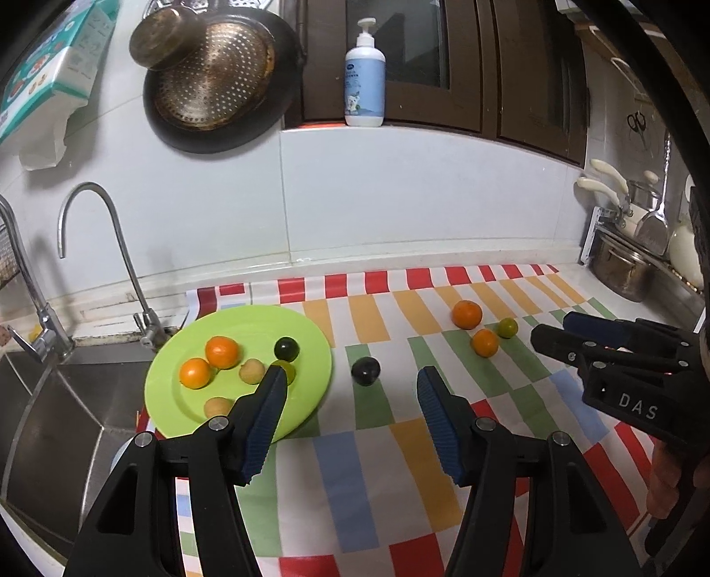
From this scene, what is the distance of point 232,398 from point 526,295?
48.2cm

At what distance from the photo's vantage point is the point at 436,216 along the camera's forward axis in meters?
0.431

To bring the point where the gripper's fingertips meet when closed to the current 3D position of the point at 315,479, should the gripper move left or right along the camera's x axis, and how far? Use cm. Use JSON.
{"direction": "left", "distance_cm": 2.9}

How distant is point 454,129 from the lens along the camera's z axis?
41.0 centimetres

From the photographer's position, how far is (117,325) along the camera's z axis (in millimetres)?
357

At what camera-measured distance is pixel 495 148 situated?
1.227ft

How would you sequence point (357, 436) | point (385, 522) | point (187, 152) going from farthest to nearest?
1. point (187, 152)
2. point (357, 436)
3. point (385, 522)

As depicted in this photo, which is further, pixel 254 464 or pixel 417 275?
pixel 417 275

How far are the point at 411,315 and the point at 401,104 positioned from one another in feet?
1.179

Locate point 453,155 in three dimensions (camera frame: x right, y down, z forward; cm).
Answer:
(16.5, -23.7, 37.4)

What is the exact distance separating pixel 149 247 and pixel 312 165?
0.295 meters

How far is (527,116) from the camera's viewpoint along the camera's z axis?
0.399m

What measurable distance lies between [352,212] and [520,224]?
35.7 centimetres

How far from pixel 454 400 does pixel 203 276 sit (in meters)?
0.420

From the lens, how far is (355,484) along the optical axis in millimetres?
184

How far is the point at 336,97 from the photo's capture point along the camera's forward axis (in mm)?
351

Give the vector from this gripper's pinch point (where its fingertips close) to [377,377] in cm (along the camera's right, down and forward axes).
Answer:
(2.7, 4.4, 14.6)

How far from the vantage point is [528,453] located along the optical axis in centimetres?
6.2

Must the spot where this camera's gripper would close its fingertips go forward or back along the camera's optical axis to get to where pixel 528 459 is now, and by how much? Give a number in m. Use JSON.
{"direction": "back", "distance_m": 0.071}

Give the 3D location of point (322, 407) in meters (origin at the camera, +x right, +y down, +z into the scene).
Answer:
(-0.029, 0.103, 0.252)

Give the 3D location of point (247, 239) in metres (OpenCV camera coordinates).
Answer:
(-0.159, -0.095, 0.389)

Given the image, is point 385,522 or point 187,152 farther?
point 187,152

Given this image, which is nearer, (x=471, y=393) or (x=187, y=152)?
(x=471, y=393)

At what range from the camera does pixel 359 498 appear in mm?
173

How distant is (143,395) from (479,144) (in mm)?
631

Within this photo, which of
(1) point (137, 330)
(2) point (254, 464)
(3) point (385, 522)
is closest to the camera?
(2) point (254, 464)

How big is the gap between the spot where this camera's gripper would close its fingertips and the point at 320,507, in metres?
0.131
